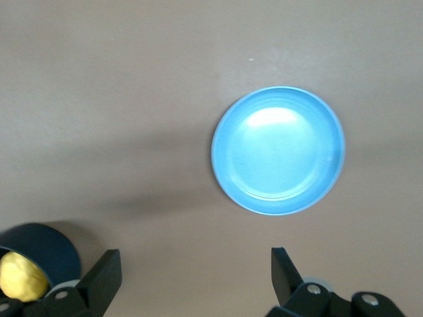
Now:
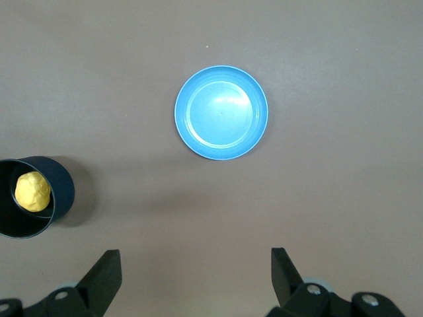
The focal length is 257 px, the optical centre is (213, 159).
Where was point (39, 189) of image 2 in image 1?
[33, 273]
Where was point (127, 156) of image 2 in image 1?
[149, 214]
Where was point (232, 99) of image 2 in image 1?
[289, 130]
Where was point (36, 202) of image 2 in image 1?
[29, 291]
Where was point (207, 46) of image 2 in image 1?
[250, 59]
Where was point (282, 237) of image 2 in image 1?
hidden
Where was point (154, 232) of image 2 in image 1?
[191, 307]
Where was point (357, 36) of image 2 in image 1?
out of view
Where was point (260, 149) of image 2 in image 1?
[328, 193]
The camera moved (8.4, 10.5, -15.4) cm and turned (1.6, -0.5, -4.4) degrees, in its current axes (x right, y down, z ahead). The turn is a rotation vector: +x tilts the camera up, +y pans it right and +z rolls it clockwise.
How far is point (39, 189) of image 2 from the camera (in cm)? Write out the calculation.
Match in image 1: (33, 273)
Lens distortion: small
With the camera's turn undone = (33, 273) rotated by (-1.6, 0.5, 4.4) degrees = (26, 267)
Shift in y = 267 - 189 = 78 px
Pixels from centre = 267 - 159 = 108 px
Depth = (focal length · move down - pixels from centre · move ahead) / shift = (257 · 10.5 - 108 · (-15.4)) / 78 = (2698.5 - (-1663.2)) / 78 = 4361.7 / 78 = 55.9 cm
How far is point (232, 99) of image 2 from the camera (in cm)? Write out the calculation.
Match in image 1: (289, 130)
Lens distortion: small
With the camera's turn undone = (289, 130) rotated by (-1.6, 0.5, 4.4) degrees = (293, 143)
Shift in x = 293 - 232 = 61 px
Pixels from centre = 293 - 213 = 80 px
Depth = (focal length · move right - pixels from centre · move ahead) / shift = (257 · 8.4 - 80 · (-15.4)) / 61 = (2158.8 - (-1232)) / 61 = 3390.8 / 61 = 55.6 cm
